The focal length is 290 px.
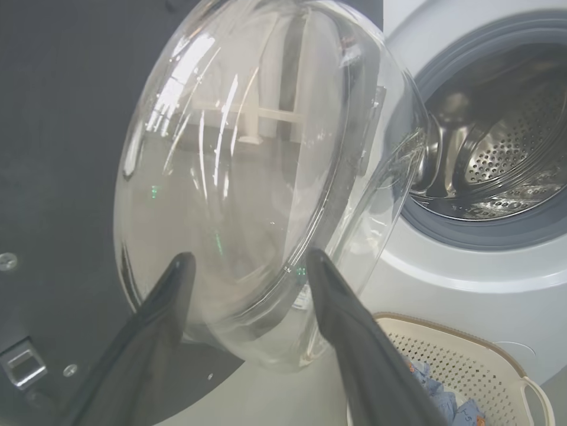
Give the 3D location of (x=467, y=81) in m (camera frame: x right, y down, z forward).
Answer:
(0.245, -0.175, 0.410)

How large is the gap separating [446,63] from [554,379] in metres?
0.727

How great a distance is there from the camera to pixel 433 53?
0.404 meters

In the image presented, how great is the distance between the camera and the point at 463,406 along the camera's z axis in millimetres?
491

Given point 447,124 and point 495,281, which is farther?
point 447,124

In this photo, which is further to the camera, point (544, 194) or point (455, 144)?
point (455, 144)

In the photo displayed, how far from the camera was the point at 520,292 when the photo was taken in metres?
0.512

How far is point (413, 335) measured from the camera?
0.590 metres

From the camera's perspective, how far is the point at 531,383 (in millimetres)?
480

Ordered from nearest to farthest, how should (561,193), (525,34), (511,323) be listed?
(525,34)
(561,193)
(511,323)

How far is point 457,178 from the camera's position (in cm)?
76.1

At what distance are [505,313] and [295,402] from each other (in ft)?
1.382

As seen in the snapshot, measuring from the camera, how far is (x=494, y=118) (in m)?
0.682

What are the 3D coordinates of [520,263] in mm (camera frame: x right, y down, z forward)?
(399, 86, 508)

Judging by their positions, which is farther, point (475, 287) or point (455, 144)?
point (455, 144)

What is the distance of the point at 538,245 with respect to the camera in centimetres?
48.8

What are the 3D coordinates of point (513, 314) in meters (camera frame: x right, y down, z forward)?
(0.414, 0.183, 0.535)

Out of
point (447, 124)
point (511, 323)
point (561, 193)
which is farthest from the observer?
point (447, 124)

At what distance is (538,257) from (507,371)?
0.214 m

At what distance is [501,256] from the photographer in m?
0.513

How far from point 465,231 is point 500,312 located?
0.563 feet

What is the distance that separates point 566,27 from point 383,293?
1.532 feet

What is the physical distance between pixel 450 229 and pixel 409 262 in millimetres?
91
